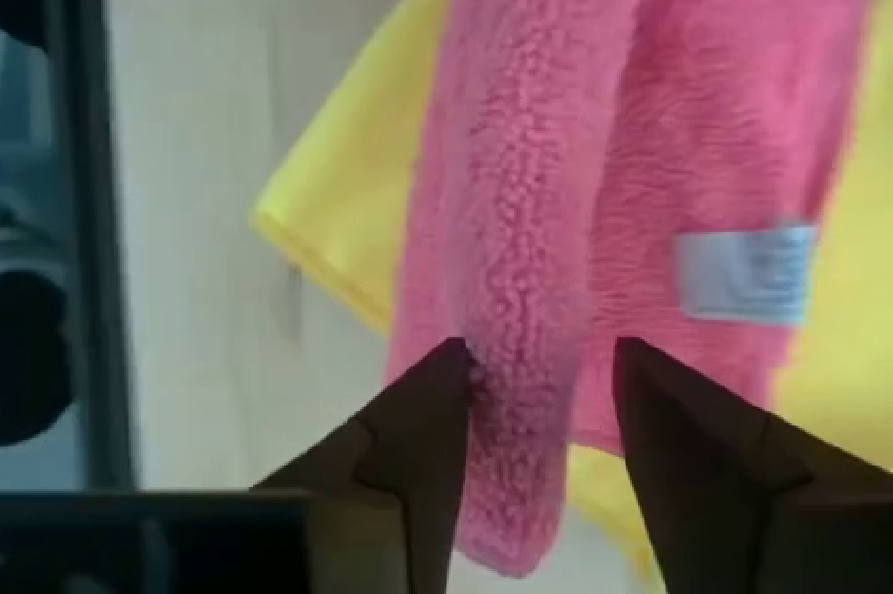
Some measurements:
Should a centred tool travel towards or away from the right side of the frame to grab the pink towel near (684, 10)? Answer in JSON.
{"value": "towards"}
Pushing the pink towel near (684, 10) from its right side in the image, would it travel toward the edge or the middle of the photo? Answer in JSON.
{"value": "the middle"}
